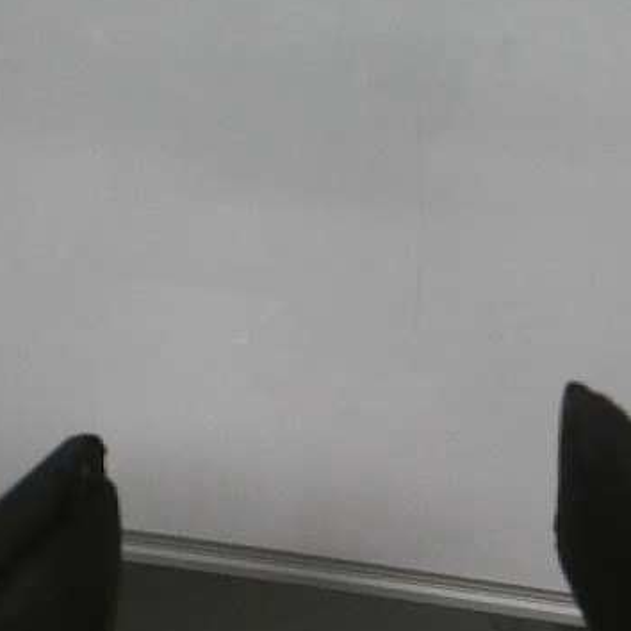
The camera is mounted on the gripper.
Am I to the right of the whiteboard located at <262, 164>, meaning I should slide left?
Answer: yes
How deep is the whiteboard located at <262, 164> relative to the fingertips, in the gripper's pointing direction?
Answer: 223 mm
